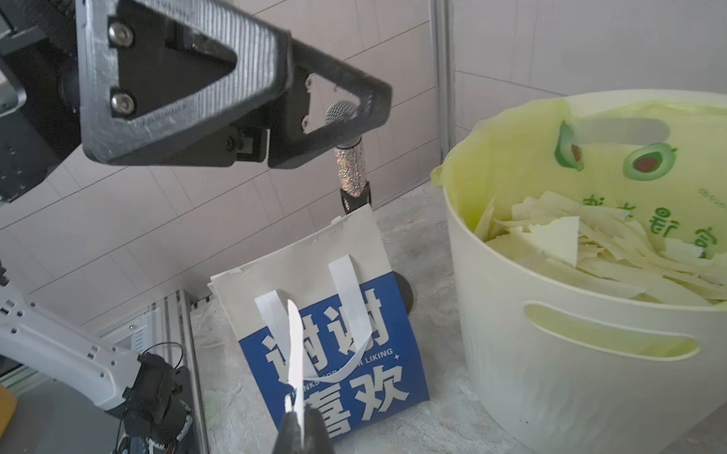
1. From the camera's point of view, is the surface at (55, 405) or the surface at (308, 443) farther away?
surface at (55, 405)
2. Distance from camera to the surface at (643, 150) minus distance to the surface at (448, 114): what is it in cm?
-41.9
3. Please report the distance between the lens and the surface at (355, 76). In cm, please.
16.7
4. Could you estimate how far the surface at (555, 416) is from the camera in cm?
36.6
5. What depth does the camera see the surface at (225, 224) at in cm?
73.1
